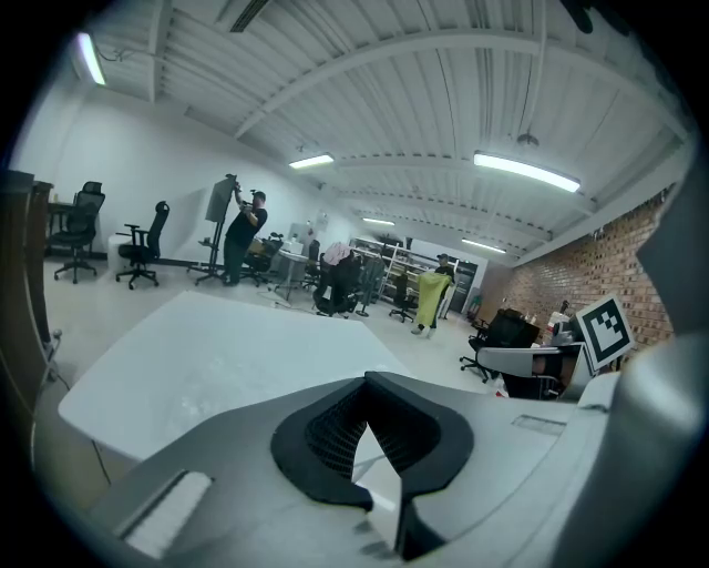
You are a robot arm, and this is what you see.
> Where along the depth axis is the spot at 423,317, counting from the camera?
Approx. 2882 millimetres
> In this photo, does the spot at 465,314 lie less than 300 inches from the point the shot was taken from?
Yes
